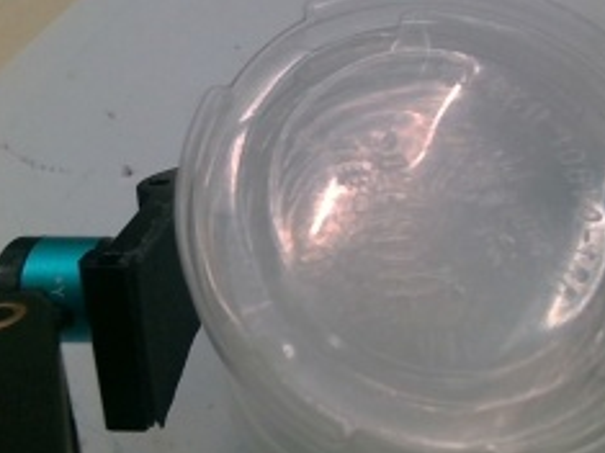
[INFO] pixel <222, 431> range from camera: 221 mm
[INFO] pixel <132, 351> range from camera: 83 mm
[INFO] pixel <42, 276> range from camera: 84 mm
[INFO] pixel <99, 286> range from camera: 81 mm
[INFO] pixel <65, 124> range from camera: 273 mm
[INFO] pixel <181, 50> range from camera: 286 mm
